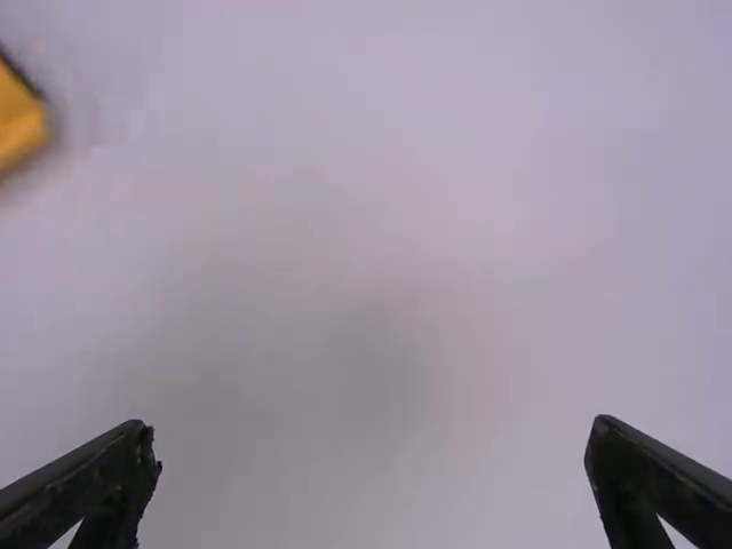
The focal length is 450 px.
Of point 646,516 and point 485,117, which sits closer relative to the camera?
point 646,516

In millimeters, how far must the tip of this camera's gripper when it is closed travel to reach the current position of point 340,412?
92

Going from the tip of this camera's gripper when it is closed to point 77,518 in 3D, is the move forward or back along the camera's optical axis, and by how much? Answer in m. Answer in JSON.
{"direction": "back", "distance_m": 0.023}

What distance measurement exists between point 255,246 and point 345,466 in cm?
9.7

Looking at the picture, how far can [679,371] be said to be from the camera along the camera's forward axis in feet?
0.851

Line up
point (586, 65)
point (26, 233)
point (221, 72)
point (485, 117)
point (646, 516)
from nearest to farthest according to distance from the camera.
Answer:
point (646, 516)
point (26, 233)
point (221, 72)
point (485, 117)
point (586, 65)

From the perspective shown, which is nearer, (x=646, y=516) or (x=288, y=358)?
(x=646, y=516)

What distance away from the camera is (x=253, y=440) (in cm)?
17.1

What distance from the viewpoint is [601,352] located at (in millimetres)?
236

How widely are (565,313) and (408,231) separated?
0.097 metres

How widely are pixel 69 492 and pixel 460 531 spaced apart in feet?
0.597

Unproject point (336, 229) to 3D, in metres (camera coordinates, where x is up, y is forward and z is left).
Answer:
(0.021, 0.183, 0.012)

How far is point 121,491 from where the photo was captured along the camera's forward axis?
8.4cm

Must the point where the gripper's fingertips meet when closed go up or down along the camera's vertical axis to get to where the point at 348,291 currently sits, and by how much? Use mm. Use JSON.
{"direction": "up", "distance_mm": 30}

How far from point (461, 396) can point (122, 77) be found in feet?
0.607

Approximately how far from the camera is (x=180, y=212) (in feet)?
0.530

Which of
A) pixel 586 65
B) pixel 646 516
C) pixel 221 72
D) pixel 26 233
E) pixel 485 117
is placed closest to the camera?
pixel 646 516

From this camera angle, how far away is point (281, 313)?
0.574ft

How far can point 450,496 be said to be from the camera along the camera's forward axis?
0.203 metres

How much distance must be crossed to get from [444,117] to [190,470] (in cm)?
17.8

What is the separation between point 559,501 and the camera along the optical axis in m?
0.227

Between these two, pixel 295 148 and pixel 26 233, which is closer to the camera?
pixel 26 233

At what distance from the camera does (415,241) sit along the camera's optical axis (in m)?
0.196

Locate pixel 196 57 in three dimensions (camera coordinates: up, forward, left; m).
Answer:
(0.081, 0.163, 0.063)

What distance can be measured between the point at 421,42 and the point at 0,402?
0.209m

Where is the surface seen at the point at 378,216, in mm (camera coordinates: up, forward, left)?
(27, 189, -4)

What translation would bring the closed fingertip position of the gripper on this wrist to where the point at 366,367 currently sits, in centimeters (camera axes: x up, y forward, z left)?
(-0.2, 9.3, 0.1)
